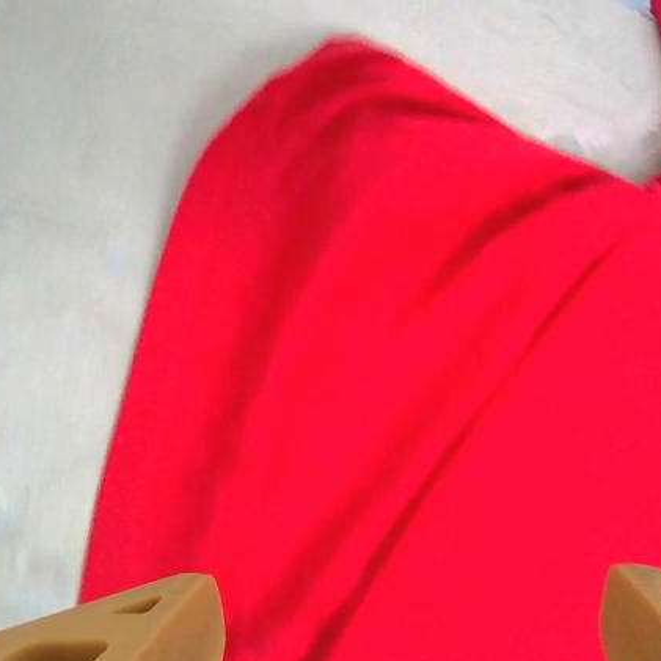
gripper to the red cloth near 456,369: go left or go right?

right

How much farther forward along the gripper's pointing direction is the red cloth near 456,369 than the fingertips (centimeters)?

around 19.2 cm

